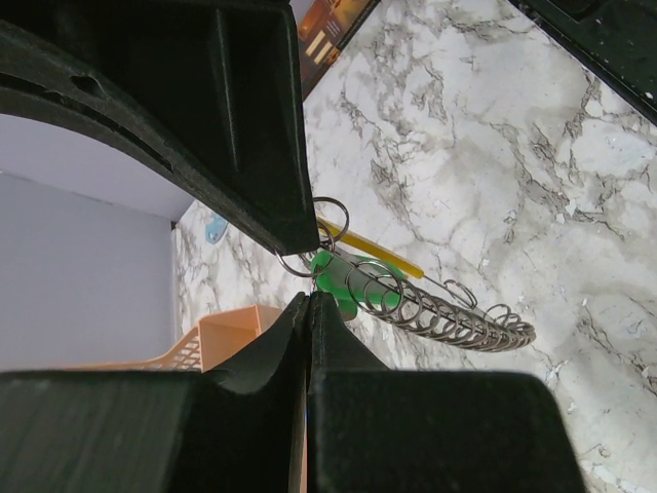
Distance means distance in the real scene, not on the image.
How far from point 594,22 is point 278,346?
391 millimetres

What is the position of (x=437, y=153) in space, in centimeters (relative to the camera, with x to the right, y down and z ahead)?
(10.9, -10.1, 41.3)

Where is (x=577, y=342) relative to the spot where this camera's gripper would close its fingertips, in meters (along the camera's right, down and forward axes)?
(0.180, 0.045, 0.133)

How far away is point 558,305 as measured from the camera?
296 mm

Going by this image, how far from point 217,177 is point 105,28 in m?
0.050

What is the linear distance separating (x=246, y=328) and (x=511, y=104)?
415mm

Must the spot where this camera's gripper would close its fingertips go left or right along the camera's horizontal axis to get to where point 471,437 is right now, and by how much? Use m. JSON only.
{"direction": "right", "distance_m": 0.018}

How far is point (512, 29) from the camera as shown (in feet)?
1.261

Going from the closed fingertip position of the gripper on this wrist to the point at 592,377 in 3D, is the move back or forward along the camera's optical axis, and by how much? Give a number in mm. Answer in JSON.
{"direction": "forward", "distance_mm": 121}

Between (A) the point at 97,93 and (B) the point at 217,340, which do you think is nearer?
(A) the point at 97,93

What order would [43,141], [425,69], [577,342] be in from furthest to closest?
[43,141] > [425,69] > [577,342]

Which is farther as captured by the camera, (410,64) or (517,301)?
(410,64)

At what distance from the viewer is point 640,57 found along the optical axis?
0.298 metres

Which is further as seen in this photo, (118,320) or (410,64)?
(118,320)

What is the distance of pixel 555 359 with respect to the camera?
289 millimetres

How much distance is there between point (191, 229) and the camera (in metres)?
0.826

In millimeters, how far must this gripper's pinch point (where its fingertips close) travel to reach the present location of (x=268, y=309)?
380

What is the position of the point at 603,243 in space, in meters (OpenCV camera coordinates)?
(0.194, -0.006, 0.285)

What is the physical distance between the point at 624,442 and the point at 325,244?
0.786 ft

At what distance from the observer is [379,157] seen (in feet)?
1.557

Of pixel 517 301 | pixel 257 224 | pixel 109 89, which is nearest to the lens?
pixel 109 89

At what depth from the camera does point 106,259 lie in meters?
0.773

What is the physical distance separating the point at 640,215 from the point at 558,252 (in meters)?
0.056

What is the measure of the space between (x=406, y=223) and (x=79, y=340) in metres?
0.572

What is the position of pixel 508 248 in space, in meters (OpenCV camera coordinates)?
(0.147, -0.003, 0.335)

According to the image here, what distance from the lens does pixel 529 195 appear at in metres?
0.333

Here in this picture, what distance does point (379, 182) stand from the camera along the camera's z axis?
46.4 cm
